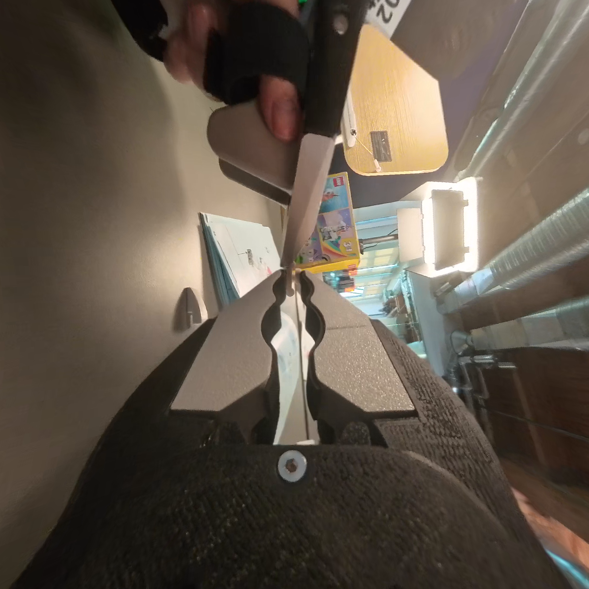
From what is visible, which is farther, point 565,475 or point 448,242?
point 565,475

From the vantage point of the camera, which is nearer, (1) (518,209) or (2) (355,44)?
(2) (355,44)

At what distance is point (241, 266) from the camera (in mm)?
220

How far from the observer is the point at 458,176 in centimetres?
342.1

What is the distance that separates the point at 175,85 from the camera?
0.578 feet

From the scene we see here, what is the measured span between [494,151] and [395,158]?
3.388 meters

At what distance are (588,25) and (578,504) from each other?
4291mm

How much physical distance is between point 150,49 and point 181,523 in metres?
0.197

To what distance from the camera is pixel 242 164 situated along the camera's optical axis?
12.0 cm

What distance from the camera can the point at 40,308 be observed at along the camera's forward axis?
0.079 metres

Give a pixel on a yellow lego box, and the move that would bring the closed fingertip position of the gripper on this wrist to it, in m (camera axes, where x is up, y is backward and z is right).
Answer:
[331, 229], offset (0.112, -0.324, 0.072)

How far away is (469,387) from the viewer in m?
4.172

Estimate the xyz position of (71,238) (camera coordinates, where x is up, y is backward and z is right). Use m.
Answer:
(0.021, -0.091, -0.083)

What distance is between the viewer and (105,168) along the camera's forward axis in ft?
0.362

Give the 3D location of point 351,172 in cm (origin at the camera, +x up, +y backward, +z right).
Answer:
(97.9, -198.9, 45.8)

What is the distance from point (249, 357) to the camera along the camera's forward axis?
3.15 inches

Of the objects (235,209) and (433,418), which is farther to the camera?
(235,209)

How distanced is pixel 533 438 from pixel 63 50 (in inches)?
192.68
